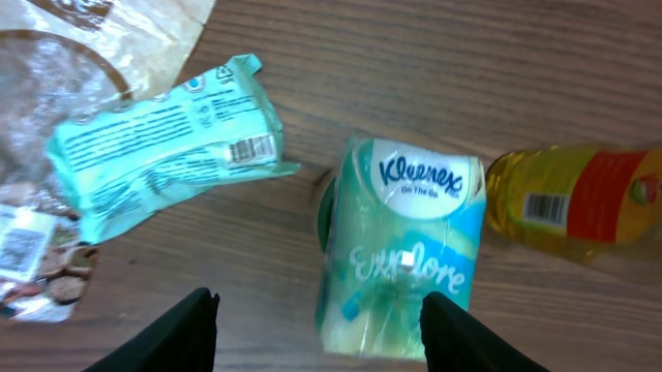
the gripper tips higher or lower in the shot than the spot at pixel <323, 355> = higher
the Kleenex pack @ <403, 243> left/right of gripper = right
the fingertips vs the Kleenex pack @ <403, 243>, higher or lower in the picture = lower
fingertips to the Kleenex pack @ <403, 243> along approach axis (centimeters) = 2.1
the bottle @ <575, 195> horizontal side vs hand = right
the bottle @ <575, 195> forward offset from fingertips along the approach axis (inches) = 2.7
